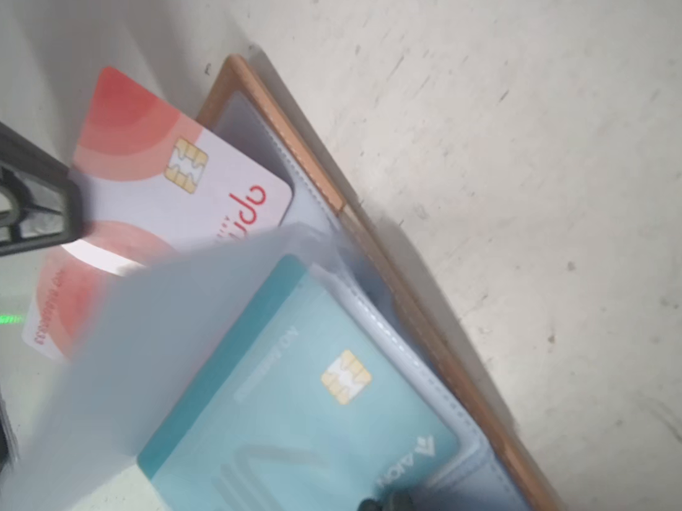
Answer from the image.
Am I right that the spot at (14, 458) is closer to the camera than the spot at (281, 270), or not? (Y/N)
N.
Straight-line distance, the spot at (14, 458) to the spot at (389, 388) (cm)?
25.0 cm.
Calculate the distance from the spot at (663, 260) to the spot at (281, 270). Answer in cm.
7.7 cm.
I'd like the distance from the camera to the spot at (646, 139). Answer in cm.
7.3 cm.
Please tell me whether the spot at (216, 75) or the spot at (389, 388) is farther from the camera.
The spot at (216, 75).
